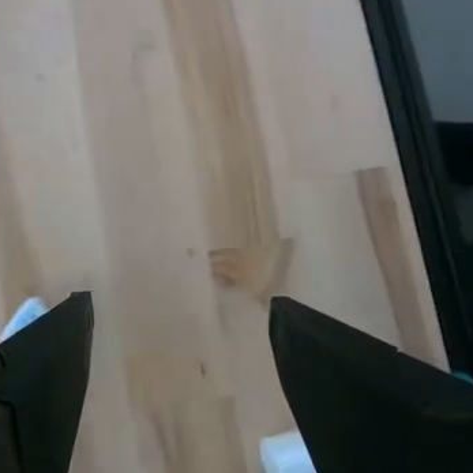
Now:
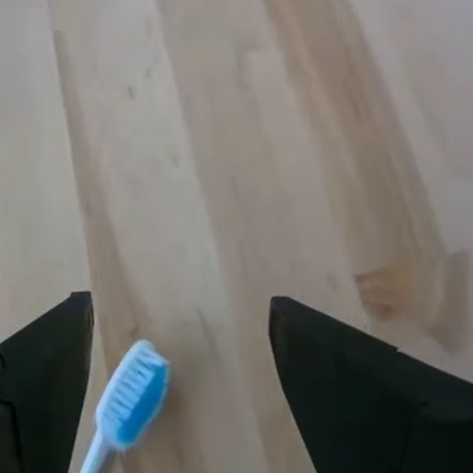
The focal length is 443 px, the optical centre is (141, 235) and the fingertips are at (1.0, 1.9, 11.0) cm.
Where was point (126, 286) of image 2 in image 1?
[26, 253]
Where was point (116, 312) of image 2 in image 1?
[15, 273]
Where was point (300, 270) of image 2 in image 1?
[165, 245]
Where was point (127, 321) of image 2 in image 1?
[24, 280]
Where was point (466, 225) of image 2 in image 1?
[298, 216]
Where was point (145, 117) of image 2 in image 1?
[50, 103]
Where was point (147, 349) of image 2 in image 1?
[37, 305]
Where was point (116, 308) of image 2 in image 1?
[15, 270]
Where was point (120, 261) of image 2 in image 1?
[21, 231]
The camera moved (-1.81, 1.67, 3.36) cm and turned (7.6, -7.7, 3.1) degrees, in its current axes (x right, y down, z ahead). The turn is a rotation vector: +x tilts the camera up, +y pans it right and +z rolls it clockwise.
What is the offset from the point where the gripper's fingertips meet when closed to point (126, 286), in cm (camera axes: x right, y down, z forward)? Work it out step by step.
Match in image 1: (26, 253)
Lens distortion: small
Without the rotation = (26, 253) rotated by (-7.6, 7.7, -3.1) degrees = (89, 316)
Parallax in x = 89 − 126 = -37 px
Pixels from centre = 89 − 141 = -52 px
Depth = (focal length × move right − pixels from centre × move ahead) / parallax = (443 × (-1.81) − (-52) × 3.36) / (-37) = (-801.83 − (-174.72)) / (-37) = -627.11 / (-37) = 16.9 cm
Right of the camera = (x − centre x) × depth / focal length = (126 − 141) × 16.9 / 443 = -0.6 cm
Down from the camera = (y − centre y) × depth / focal length = (286 − 235) × 16.9 / 443 = 1.9 cm
Offset = (right, down, depth) − fingertips = (-0.6, 1.9, 16.9) − (1.0, 1.9, 11.0) = (-1.6, 0.0, 5.9) cm
Between the fingers? no
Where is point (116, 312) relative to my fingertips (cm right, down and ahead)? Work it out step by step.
Match in image 1: (15, 273)
Lens distortion: small
Without the rotation = (15, 273) rotated by (-7.6, 7.7, -3.1) degrees = (79, 337)
Parallax in x = 79 − 116 = -37 px
Pixels from centre = 79 − 141 = -62 px
Depth = (focal length × move right − pixels from centre × move ahead) / parallax = (443 × (-1.81) − (-62) × 3.36) / (-37) = (-801.83 − (-208.32)) / (-37) = -593.51 / (-37) = 16.0 cm
Right of the camera = (x − centre x) × depth / focal length = (116 − 141) × 16.0 / 443 = -0.9 cm
Down from the camera = (y − centre y) × depth / focal length = (312 − 235) × 16.0 / 443 = 2.8 cm
Offset = (right, down, depth) − fingertips = (-0.9, 2.8, 16.0) − (1.0, 1.9, 11.0) = (-1.9, 0.9, 5.0) cm
Between the fingers? no
